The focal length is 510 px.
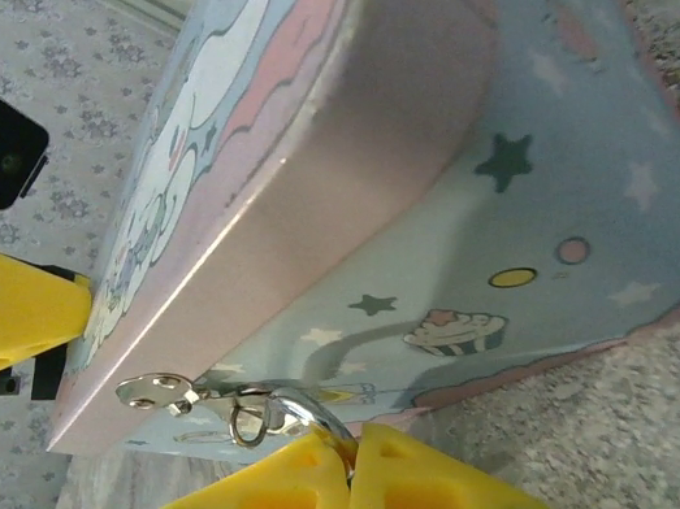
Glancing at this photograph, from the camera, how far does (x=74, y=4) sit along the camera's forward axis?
2.225 feet

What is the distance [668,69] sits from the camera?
3.88 inches

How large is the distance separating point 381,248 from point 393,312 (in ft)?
0.06

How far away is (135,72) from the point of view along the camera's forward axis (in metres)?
0.72

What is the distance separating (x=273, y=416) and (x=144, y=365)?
0.096 ft

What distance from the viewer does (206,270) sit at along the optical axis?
63 mm

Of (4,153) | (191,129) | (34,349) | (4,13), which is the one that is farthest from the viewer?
(4,13)

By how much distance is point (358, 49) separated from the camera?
0.04 m

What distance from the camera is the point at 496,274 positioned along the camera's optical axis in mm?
68

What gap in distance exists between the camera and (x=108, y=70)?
0.70m

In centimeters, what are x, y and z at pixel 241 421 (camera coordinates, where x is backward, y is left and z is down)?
(-11.0, 2.2, 3.6)

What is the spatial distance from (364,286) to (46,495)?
0.77 metres

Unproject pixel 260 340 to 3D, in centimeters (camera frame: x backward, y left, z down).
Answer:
(-8.2, 1.3, 1.4)

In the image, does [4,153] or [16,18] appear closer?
[4,153]

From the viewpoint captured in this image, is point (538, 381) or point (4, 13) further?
point (4, 13)

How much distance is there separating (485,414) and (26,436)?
2.346 feet

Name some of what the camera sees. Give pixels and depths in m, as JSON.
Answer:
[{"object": "padlock", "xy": [307, 410], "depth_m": 0.091}]

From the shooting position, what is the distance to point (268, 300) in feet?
0.23
